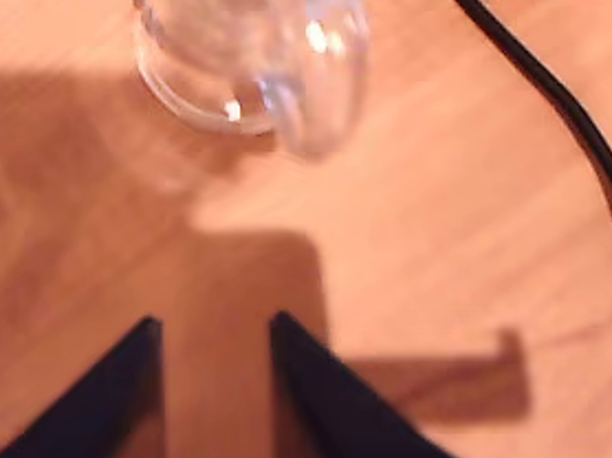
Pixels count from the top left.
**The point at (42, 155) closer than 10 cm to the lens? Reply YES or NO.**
NO

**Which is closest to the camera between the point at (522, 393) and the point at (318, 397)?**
the point at (318, 397)

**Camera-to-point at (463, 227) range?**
25.9 cm

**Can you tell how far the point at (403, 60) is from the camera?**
26.7 cm

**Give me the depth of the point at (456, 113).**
26.6 cm

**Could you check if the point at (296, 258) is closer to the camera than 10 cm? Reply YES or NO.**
NO

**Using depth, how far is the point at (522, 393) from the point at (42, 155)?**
13.1 cm

